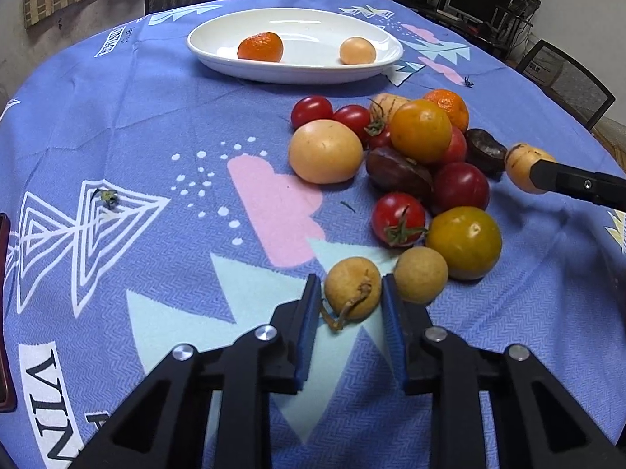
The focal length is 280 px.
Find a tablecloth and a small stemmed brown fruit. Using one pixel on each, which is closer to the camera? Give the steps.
Tablecloth: at (124, 127), depth ≈ 16.9 cm
Small stemmed brown fruit: at (352, 294), depth ≈ 10.8 cm
Comparison: 10.8 < 16.9
Closer: small stemmed brown fruit
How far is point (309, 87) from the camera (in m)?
0.23
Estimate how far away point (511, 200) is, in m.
0.20
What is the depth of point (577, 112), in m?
1.11
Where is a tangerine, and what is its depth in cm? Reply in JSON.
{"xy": [261, 47], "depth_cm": 21.4}
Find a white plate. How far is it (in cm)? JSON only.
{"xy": [300, 73], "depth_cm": 20.6}
